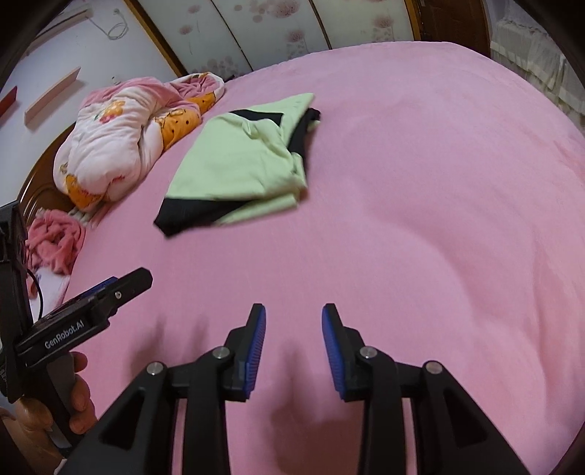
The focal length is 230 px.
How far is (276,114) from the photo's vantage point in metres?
0.354

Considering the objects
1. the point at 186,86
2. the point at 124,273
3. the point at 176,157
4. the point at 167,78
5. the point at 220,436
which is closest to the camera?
the point at 220,436

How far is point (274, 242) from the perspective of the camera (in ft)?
0.849

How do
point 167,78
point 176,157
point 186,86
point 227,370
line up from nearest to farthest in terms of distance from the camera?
1. point 227,370
2. point 176,157
3. point 186,86
4. point 167,78

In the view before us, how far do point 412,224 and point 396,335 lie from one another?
0.116 meters

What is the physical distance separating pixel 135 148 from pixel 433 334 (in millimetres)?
847

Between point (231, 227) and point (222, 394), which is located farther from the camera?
point (231, 227)

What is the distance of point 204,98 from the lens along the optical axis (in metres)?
0.761

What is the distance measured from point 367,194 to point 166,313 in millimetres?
304

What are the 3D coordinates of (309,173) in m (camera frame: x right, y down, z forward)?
(0.024, -0.109, 0.298)

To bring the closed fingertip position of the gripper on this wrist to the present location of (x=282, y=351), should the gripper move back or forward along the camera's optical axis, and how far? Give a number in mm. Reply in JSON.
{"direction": "forward", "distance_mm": 65}

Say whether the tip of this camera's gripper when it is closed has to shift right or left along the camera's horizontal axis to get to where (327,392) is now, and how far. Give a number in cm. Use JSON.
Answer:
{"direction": "right", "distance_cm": 2.9}

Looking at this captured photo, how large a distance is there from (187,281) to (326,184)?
0.223 m

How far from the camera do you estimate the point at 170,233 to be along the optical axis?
34.8 centimetres

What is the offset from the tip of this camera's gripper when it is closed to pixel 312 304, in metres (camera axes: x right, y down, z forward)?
(0.018, 0.014, 0.079)

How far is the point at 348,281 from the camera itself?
20.9cm

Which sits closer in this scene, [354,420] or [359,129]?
[354,420]

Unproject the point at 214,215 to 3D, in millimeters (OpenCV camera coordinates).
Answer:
(-114, -53, 310)

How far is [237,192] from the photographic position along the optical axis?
29.4cm

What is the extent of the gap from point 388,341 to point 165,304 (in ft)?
0.926

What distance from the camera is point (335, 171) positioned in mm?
284

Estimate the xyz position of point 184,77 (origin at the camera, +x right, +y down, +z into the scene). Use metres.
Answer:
(-0.563, -0.906, 0.798)

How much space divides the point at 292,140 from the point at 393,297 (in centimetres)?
25.4

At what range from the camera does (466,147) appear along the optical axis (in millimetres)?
235

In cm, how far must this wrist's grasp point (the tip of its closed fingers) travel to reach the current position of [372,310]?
9.3

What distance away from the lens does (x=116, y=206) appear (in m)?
0.581

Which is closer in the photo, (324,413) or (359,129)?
(324,413)
